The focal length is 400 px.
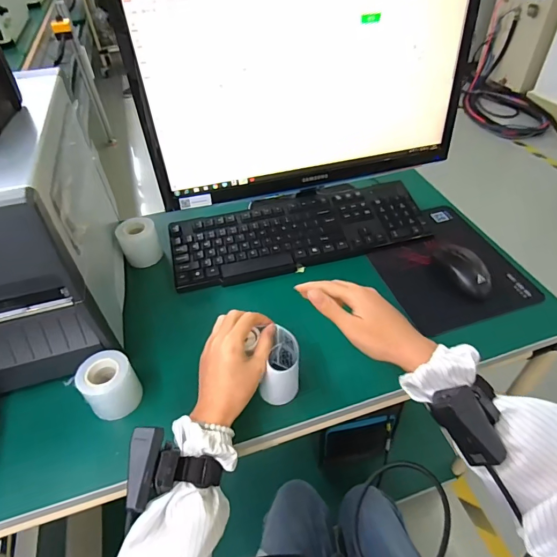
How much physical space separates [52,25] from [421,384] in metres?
2.053

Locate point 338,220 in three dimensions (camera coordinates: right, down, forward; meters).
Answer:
(0.104, -0.101, 0.685)

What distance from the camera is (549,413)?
33.9 cm

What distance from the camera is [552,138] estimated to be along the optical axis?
2.164m

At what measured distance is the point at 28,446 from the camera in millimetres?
519

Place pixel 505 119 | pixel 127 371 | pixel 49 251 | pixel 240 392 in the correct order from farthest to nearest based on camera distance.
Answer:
1. pixel 505 119
2. pixel 127 371
3. pixel 240 392
4. pixel 49 251

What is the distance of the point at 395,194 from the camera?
0.720 meters

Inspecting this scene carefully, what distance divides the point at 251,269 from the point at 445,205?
393 millimetres

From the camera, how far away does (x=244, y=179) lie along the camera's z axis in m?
0.647

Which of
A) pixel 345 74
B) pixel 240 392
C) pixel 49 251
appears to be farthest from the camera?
pixel 345 74

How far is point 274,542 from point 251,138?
632 mm

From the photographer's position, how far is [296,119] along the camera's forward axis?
612 millimetres

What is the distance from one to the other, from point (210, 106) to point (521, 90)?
2.507 m

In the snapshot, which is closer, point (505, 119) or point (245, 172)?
point (245, 172)

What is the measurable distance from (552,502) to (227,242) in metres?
0.521

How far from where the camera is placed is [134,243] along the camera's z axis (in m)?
0.662

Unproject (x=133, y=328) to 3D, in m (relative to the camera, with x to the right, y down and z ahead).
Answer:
(-0.209, 0.072, 0.574)

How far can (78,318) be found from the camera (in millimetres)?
480

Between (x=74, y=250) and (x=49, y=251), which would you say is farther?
(x=74, y=250)

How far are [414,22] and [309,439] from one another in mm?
913

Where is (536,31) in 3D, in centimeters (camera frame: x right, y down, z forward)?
(140.4, -134.5, 213.4)

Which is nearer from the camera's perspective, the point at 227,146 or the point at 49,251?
the point at 49,251

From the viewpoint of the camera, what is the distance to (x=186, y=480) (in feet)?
1.213
